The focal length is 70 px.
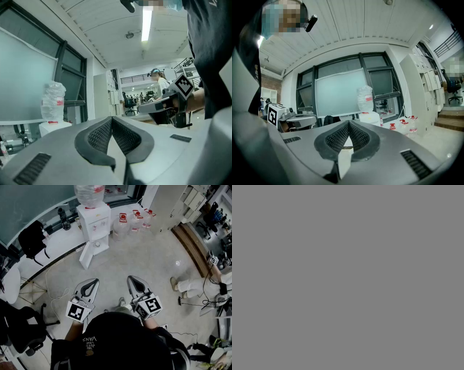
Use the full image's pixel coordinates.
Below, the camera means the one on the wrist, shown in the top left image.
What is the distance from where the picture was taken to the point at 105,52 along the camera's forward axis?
2.478 metres

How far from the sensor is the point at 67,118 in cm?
169.5

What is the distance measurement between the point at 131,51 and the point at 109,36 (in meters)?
1.291

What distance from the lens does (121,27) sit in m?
1.378

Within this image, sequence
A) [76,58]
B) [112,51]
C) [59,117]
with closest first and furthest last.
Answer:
[59,117]
[76,58]
[112,51]

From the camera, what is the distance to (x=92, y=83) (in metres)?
1.975

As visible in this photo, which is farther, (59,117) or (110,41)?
(110,41)

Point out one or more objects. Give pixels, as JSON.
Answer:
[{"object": "dispenser", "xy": [53, 126]}]

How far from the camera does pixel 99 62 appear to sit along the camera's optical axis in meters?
2.718

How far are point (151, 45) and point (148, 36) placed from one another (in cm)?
103.0

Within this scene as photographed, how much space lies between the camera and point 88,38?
1.590 m

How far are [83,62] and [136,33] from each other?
86.09 inches

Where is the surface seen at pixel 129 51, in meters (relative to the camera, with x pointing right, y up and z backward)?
(0.641, 1.839, -2.598)

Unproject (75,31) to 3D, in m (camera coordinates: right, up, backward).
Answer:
(-1.051, 1.609, -1.089)

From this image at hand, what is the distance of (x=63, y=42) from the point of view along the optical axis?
44.48 inches

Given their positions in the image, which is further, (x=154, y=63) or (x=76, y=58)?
(x=154, y=63)

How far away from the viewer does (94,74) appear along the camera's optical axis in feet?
6.970

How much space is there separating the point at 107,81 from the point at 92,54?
127.5 cm
